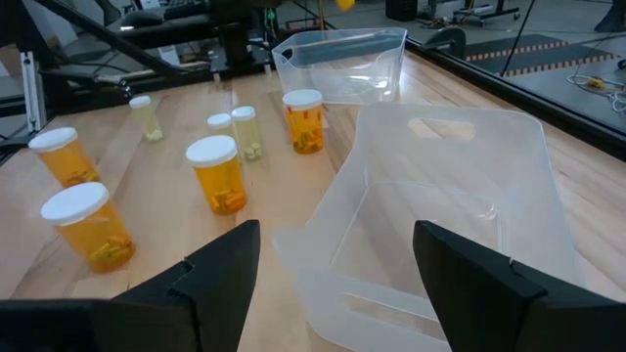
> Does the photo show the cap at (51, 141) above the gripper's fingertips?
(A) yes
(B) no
A
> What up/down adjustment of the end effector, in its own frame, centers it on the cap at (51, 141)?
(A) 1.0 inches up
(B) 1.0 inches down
B
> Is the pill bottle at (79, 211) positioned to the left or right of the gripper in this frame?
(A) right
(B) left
B
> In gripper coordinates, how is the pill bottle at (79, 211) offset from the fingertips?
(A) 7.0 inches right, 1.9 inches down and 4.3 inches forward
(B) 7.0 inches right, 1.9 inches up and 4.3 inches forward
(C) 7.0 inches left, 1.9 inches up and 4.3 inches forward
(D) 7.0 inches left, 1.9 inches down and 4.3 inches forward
D
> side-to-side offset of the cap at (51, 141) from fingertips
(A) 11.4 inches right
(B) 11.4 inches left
B
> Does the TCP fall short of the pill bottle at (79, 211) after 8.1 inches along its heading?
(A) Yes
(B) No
B
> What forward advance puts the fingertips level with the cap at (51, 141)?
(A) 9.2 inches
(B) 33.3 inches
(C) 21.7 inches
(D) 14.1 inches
A
